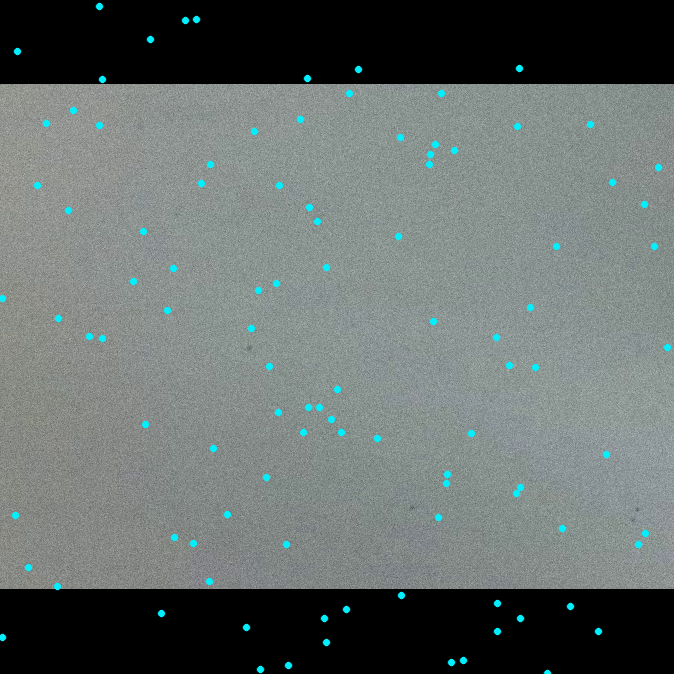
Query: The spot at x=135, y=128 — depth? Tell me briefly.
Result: Around 27.3 cm.
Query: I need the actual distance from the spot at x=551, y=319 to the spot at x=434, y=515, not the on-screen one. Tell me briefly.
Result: 5.4 cm
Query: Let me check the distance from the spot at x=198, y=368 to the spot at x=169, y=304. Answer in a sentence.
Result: They're about 1.4 cm apart.
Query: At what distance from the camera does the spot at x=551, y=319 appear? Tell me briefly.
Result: Roughly 26.5 cm from the viewpoint.
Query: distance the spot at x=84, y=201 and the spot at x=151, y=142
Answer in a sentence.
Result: That's roughly 2.1 cm.
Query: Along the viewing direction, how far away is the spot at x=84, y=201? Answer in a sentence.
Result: I'd say 25.9 cm.
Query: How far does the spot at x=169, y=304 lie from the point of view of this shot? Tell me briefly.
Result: 24.8 cm, roughly.
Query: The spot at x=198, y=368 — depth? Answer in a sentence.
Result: The spot at x=198, y=368 sits about 24.1 cm away.
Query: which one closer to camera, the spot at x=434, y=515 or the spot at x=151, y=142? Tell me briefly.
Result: The spot at x=434, y=515.
